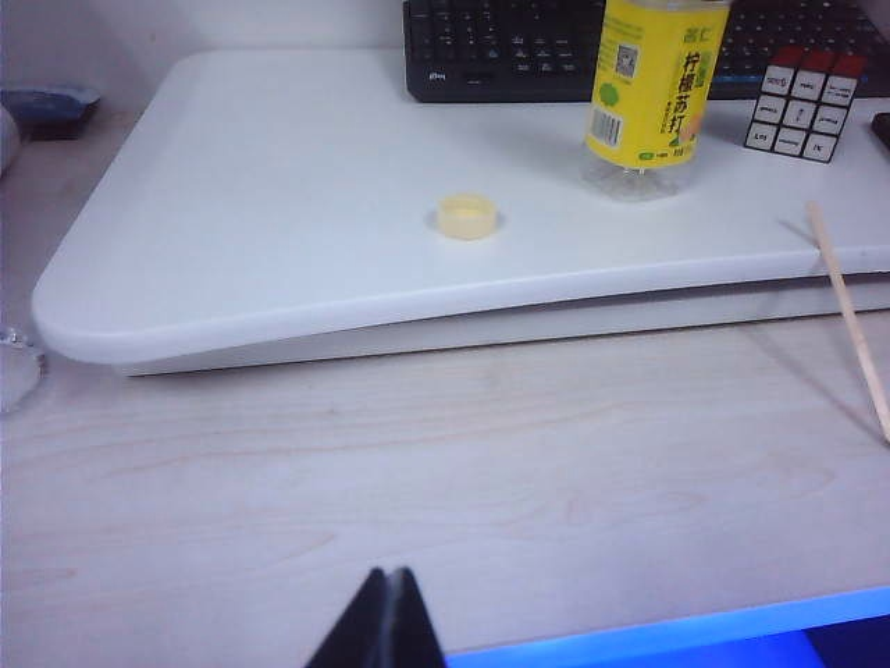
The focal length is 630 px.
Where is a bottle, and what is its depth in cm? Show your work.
Position in the image: (651, 91)
Edge pixels: (594, 86), (704, 105)
Size in pixels = √((704 - 594)² + (105 - 86)²) = 112 px
Real size ≈ 6.1 cm
Depth = focal length × real size / size in pixels = 630 × 6.1 / 112 = 34.3 cm
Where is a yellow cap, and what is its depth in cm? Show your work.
Position in the image: (469, 215)
Edge pixels: (435, 217), (497, 217)
Size in pixels = 497 - 435 = 62 px
Real size ≈ 3.3 cm
Depth = focal length × real size / size in pixels = 630 × 3.3 / 62 = 33.5 cm
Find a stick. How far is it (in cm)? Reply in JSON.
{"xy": [851, 322], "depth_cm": 32.4}
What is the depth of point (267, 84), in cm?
53.5
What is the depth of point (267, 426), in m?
0.299
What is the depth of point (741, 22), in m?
0.568
